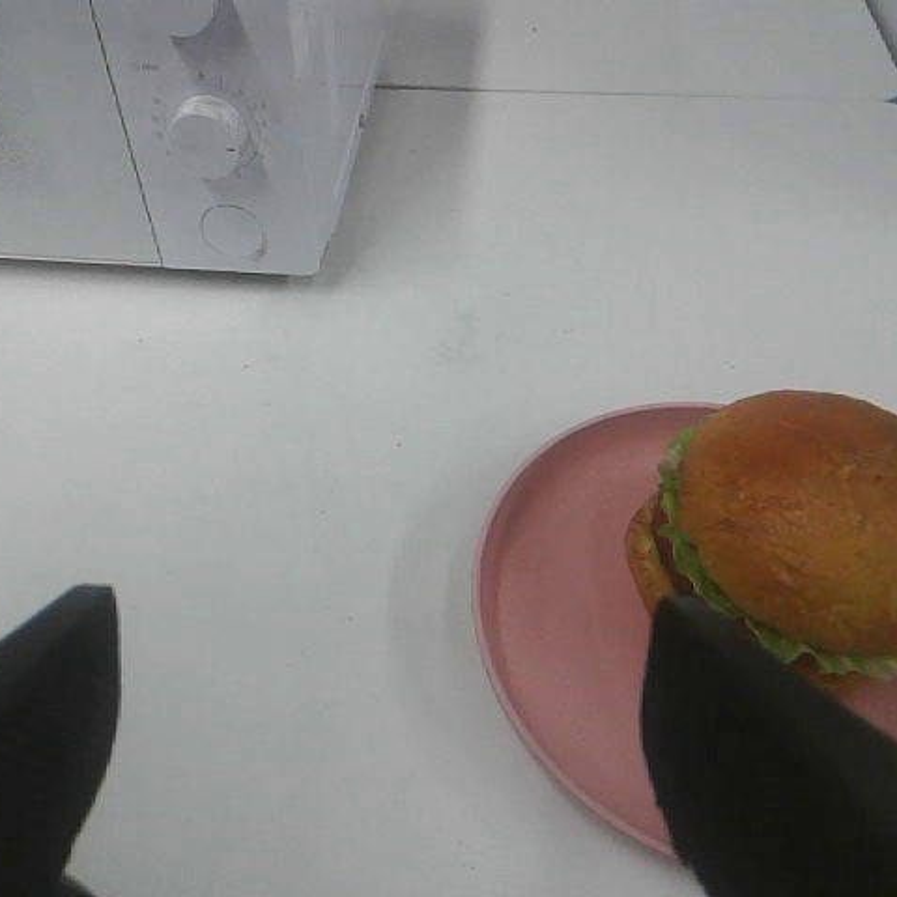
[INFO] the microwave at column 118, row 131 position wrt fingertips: 13.1 centimetres to the left, then 3.6 centimetres up, then 40.2 centimetres forward
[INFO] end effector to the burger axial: 18.4 centimetres
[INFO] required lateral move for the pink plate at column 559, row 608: Right
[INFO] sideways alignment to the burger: 14.6 centimetres to the right
